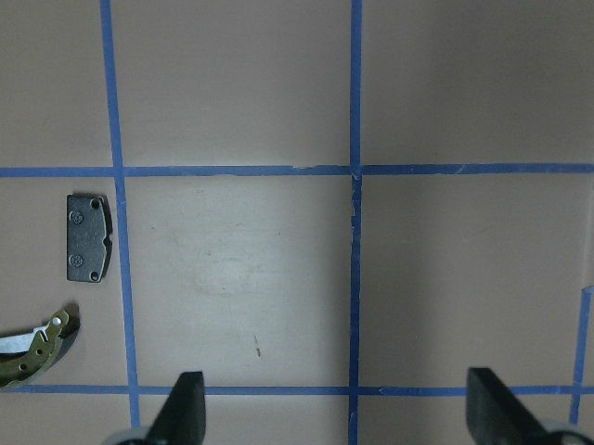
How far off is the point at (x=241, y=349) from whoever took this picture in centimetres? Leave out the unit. 46.4
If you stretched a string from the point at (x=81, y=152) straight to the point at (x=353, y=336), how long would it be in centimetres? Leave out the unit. 33.9
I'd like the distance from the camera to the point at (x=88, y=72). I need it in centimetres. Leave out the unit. 42.1
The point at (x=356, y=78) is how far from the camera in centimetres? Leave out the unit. 41.7
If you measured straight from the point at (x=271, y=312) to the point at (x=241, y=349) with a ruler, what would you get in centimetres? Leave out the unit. 5.3
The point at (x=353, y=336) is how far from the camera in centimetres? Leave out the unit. 45.9
